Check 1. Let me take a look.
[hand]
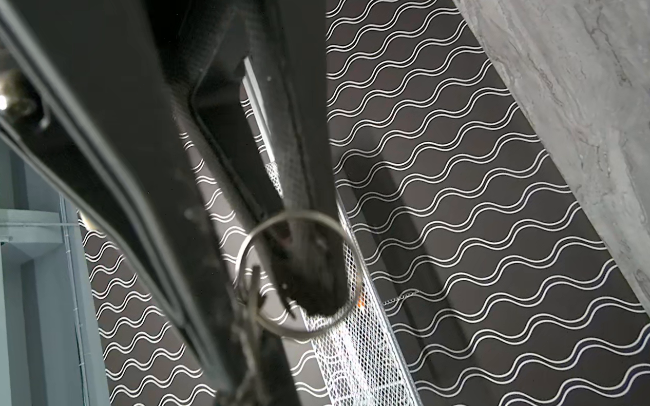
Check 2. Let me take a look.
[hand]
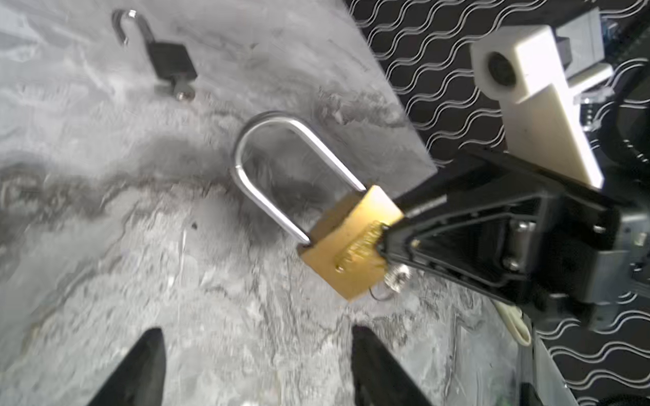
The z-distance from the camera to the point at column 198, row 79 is 26.5 centimetres.
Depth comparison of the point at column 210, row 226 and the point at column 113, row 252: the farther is the point at column 210, row 226.
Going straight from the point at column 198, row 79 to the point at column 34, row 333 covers 20.0 centimetres.
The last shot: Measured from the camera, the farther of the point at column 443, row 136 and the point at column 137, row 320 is the point at column 443, row 136.
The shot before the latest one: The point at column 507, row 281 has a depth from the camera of 62.2 centimetres.
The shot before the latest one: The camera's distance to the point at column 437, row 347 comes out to 63.9 centimetres.
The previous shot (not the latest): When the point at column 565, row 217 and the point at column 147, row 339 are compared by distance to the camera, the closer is the point at column 565, row 217.
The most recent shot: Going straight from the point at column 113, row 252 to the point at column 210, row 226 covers 6.6 centimetres.
